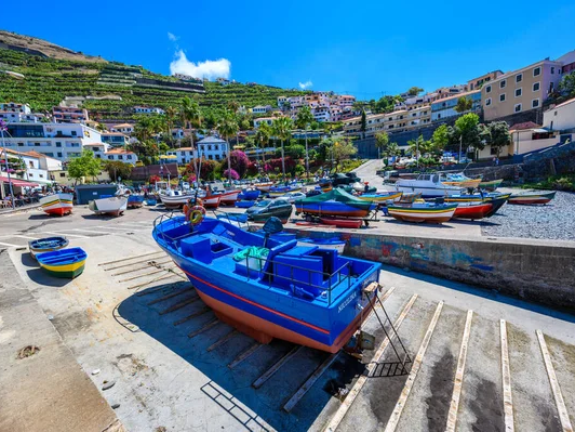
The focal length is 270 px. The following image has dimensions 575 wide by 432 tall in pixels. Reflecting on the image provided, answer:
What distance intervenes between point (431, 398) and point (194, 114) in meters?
36.8

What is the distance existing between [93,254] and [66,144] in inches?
2332

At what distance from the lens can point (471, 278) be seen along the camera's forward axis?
351 inches

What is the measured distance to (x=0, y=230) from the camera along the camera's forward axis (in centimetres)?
1791

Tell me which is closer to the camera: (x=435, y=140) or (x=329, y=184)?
(x=329, y=184)

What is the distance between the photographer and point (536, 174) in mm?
29557

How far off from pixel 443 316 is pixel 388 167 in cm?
4430

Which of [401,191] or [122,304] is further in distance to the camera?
[401,191]

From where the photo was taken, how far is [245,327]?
265 inches

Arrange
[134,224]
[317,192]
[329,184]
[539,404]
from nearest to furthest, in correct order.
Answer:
[539,404]
[134,224]
[317,192]
[329,184]

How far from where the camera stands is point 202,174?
54.6 meters

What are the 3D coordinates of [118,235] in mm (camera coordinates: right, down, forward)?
(-9572, 1098, 15738)

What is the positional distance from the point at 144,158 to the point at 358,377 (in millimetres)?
62136

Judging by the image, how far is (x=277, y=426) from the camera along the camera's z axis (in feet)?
14.3

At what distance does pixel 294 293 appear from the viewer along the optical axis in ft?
17.8

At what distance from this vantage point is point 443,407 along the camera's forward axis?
4.58 meters

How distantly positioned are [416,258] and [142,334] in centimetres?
898

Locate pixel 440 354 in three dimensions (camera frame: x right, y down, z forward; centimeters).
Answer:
(331, 299, 586)

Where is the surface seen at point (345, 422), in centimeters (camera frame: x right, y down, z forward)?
(93, 330, 437)

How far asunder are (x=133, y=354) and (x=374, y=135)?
75021 mm

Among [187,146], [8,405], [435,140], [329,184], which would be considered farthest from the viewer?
[187,146]

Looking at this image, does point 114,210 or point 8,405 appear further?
point 114,210

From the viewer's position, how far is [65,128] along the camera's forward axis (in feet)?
190
